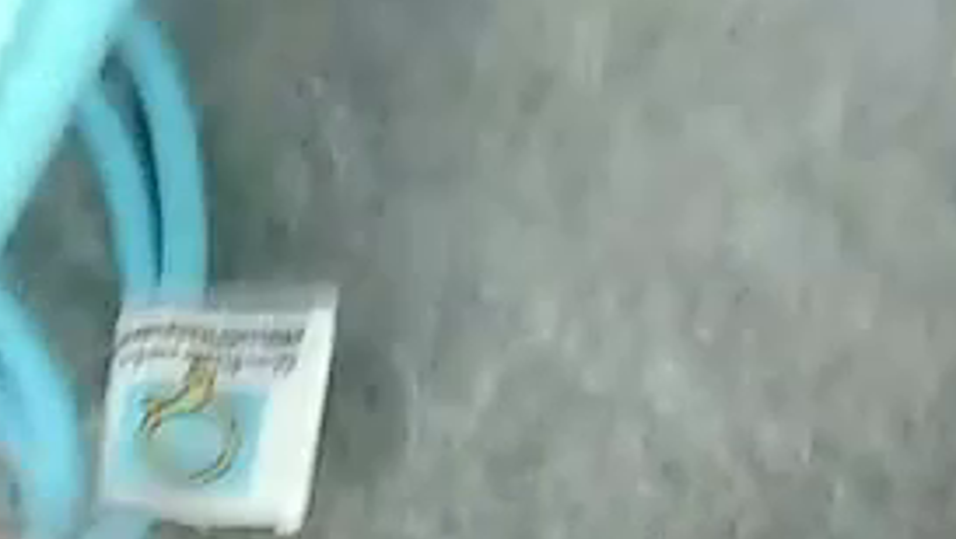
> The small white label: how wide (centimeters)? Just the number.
2.9
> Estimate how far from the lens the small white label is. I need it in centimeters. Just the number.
21.5
